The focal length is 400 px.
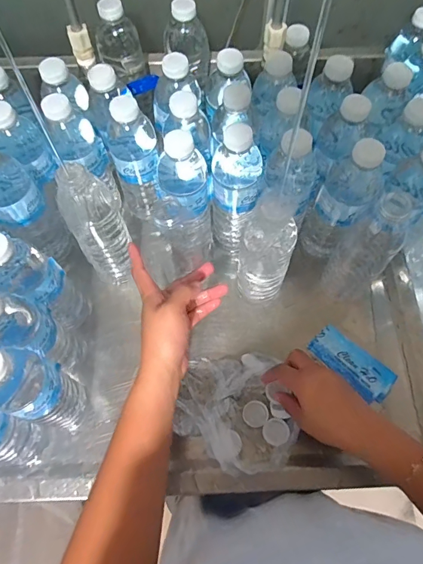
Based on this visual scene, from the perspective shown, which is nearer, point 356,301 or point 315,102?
point 315,102

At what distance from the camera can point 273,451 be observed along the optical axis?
1.547 ft

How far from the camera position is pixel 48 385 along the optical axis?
38.6 cm

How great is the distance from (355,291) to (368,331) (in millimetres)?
57

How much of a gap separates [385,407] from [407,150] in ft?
1.031

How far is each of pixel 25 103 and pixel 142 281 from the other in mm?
280

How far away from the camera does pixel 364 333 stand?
1.786ft

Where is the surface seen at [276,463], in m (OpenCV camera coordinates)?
(0.077, 0.214, 0.465)

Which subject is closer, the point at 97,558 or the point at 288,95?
the point at 97,558

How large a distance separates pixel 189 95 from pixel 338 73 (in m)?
0.177

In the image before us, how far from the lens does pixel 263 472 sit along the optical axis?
0.465m

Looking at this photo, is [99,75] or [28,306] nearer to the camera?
[28,306]

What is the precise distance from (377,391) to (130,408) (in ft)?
1.043

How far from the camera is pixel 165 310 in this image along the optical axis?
1.257 ft

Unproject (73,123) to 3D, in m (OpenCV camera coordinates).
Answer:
(-0.167, -0.191, 0.479)

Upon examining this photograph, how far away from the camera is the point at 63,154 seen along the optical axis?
1.582 ft

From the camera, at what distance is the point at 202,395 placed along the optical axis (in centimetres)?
51.0

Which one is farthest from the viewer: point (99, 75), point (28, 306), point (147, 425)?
point (99, 75)

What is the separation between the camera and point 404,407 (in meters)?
0.498

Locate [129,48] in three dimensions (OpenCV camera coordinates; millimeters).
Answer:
(-112, -318, 537)

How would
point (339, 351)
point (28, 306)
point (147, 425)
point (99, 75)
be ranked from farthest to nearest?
1. point (339, 351)
2. point (99, 75)
3. point (28, 306)
4. point (147, 425)

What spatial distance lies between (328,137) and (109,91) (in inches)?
10.84

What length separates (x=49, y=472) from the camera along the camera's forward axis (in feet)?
1.566
